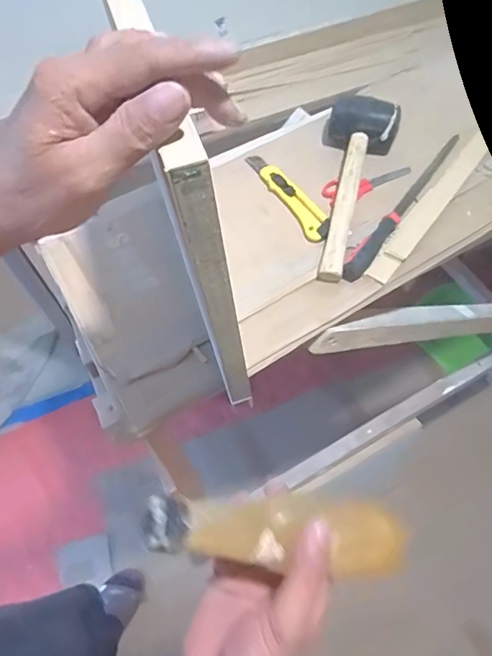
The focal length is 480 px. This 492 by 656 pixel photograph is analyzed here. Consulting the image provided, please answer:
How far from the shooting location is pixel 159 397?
0.518 m

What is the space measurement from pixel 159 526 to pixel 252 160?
545 millimetres

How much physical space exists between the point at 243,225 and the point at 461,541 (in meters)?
1.229

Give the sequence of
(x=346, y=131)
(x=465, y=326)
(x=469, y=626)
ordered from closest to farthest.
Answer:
(x=346, y=131), (x=465, y=326), (x=469, y=626)

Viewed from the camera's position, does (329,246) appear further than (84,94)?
Yes

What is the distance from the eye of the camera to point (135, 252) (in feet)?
2.026

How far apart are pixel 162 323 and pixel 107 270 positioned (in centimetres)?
11.5

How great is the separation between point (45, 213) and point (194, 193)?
74mm

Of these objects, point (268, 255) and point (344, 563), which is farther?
point (268, 255)

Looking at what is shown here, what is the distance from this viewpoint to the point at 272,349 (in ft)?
1.775

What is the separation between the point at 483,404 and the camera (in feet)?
4.948

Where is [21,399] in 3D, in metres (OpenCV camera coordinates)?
(-0.739, 0.235, 1.580)

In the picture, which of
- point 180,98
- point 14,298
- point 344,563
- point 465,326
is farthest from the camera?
point 14,298

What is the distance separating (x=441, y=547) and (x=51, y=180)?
1512 millimetres

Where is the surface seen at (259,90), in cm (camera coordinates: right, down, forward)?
(2.6, -46.5, 94.3)

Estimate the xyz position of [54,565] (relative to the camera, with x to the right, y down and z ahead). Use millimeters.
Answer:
(-523, 648, 1311)

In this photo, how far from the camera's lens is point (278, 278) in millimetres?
587

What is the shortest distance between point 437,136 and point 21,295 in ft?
4.082

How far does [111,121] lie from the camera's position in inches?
8.77

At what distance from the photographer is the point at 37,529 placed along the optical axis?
4.495 feet

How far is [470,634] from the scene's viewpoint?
119.7 centimetres

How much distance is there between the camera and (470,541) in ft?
4.478

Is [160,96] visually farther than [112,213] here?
No
